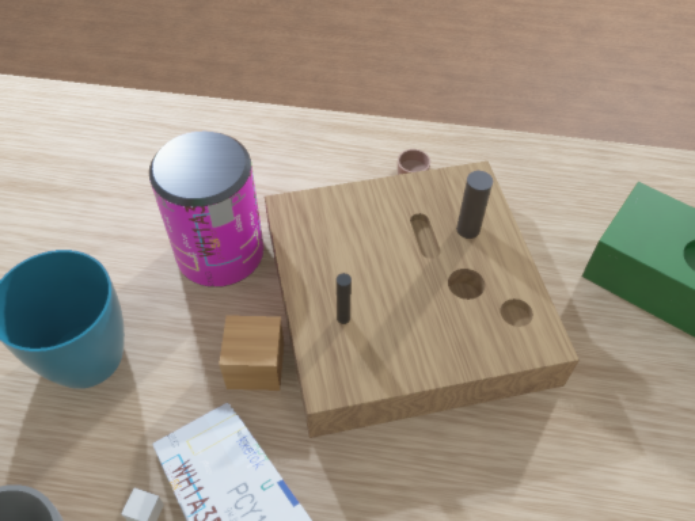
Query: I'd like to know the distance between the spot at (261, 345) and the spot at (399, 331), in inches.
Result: 4
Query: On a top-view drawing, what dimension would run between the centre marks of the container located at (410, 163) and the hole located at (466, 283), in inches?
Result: 6
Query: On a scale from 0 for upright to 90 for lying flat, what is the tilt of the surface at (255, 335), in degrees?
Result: 90
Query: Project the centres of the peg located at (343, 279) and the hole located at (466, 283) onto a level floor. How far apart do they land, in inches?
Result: 4
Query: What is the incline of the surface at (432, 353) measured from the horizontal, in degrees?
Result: 0
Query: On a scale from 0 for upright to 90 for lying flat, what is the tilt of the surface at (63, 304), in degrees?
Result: 12
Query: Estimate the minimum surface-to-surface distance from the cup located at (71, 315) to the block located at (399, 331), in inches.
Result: 5
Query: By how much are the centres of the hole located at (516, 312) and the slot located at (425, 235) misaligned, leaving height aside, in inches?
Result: 4
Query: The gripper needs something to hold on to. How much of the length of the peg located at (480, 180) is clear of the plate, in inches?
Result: 2
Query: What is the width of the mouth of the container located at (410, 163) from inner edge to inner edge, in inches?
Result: 1
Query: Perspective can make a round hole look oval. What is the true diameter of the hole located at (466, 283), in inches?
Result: 1
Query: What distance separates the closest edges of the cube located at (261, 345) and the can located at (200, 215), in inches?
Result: 2
